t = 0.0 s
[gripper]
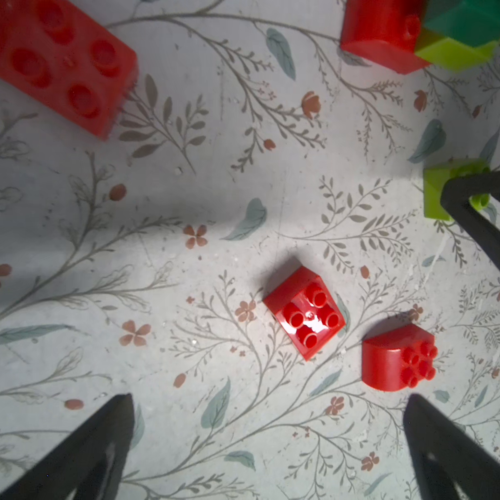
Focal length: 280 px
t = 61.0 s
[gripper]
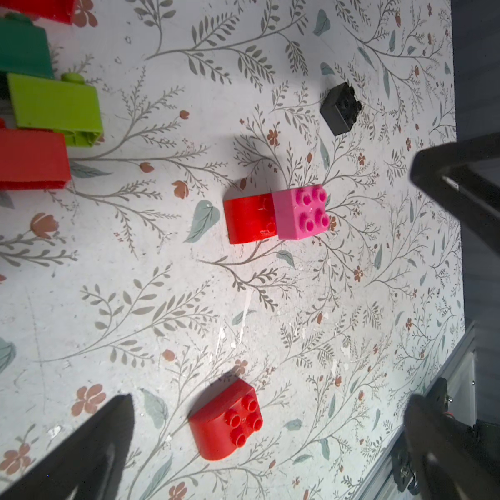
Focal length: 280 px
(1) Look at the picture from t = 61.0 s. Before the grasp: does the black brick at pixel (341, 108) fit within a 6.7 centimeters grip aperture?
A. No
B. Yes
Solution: B. Yes
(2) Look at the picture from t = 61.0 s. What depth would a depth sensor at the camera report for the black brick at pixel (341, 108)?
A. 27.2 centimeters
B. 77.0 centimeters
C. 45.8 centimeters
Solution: A. 27.2 centimeters
